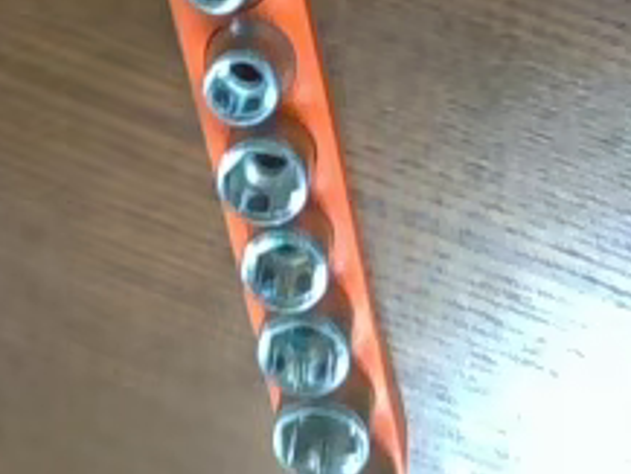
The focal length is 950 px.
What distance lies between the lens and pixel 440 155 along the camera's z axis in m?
0.136

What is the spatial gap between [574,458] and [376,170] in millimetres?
60

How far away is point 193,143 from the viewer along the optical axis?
0.453 ft

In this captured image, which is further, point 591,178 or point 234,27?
point 591,178

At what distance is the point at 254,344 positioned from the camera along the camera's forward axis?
0.154 m

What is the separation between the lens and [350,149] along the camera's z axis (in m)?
0.137

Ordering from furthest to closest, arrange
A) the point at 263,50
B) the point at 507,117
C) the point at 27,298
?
1. the point at 27,298
2. the point at 507,117
3. the point at 263,50

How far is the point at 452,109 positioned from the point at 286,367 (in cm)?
4.3

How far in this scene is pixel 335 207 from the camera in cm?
13.1

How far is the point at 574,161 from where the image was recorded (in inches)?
5.30

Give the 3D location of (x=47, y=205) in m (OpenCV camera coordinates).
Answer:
(-0.042, -0.005, 0.145)

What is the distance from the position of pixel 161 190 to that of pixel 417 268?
1.59 inches

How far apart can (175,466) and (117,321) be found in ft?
0.102

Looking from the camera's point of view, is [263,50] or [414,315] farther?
[414,315]

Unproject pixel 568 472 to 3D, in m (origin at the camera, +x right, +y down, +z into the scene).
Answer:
(0.041, 0.038, 0.161)

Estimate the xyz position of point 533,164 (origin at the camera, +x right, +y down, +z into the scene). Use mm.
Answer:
(31, -10, 135)

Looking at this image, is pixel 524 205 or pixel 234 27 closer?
pixel 234 27

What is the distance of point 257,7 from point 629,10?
0.160 ft

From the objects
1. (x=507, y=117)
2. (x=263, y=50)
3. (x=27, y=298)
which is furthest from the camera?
(x=27, y=298)

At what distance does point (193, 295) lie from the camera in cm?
15.1

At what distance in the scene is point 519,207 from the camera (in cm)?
13.9

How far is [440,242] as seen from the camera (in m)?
0.143

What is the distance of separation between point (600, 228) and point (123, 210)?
7.1cm
